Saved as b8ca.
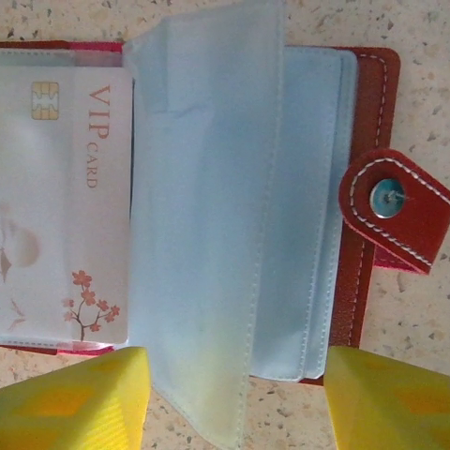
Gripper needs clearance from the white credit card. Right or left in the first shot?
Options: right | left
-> right
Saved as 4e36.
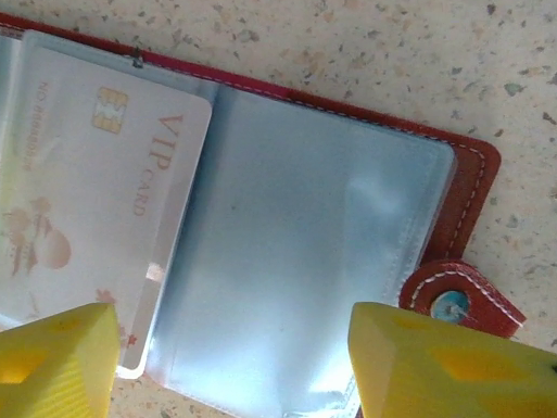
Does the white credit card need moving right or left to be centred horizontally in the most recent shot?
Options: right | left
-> right
